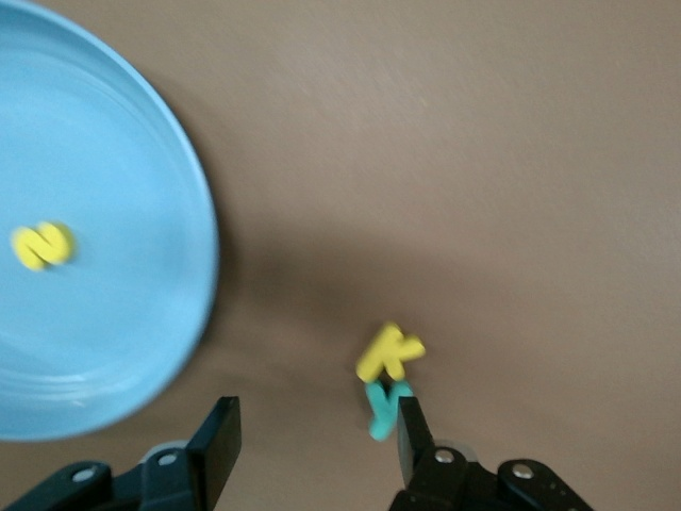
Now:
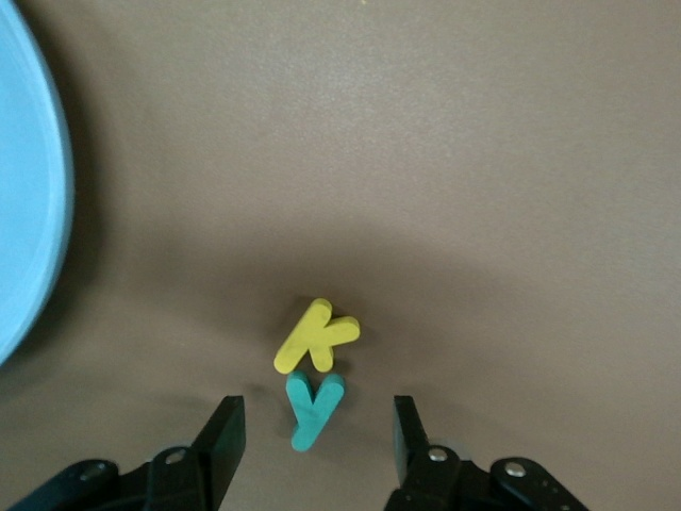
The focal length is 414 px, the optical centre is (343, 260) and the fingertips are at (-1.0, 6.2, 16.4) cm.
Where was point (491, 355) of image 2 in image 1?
[522, 360]
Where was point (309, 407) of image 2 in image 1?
[385, 406]
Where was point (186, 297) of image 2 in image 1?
[289, 323]
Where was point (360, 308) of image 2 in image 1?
[421, 328]
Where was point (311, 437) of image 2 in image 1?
[387, 429]
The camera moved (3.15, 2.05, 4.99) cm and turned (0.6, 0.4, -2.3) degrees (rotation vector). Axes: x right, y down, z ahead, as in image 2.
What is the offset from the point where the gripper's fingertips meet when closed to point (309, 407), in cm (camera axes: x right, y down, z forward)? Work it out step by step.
In image 1: (385, 406)
Lens distortion: small
Corrected for the turn = (385, 406) rotated by (-0.6, -0.4, 2.3) degrees = (376, 412)
Disparity in x = 376 - 309 = 67 px
Pixels from centre = 376 - 343 = 33 px
Depth = (focal length * move right - pixels from centre * move ahead) / disparity = (414 * 3.15 - 33 * 4.99) / 67 = (1304.1 - 164.67) / 67 = 1139.43 / 67 = 17.0 cm
Right of the camera = (x - centre x) * depth / focal length = (309 - 343) * 17.0 / 414 = -1.4 cm
Down from the camera = (y - centre y) * depth / focal length = (407 - 260) * 17.0 / 414 = 6.0 cm
Offset = (right, down, depth) - fingertips = (-1.4, 6.0, 17.0) - (-1.0, 6.2, 16.4) = (-0.4, -0.2, 0.6) cm
Between the fingers? maybe
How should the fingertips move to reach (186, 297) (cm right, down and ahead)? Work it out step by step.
In image 1: (289, 323)
Lens distortion: small
Corrected for the turn = (289, 323) rotated by (-0.6, -0.4, 2.3) degrees = (283, 325)
Disparity in x = 283 - 186 = 97 px
Pixels from centre = 283 - 343 = -60 px
Depth = (focal length * move right - pixels from centre * move ahead) / disparity = (414 * 3.15 - (-60) * 4.99) / 97 = (1304.1 - (-299.4)) / 97 = 1603.5 / 97 = 16.5 cm
Right of the camera = (x - centre x) * depth / focal length = (186 - 343) * 16.5 / 414 = -6.3 cm
Down from the camera = (y - centre y) * depth / focal length = (297 - 260) * 16.5 / 414 = 1.5 cm
Offset = (right, down, depth) - fingertips = (-6.3, 1.5, 16.5) - (-1.0, 6.2, 16.4) = (-5.3, -4.7, 0.1) cm
Between the fingers? no
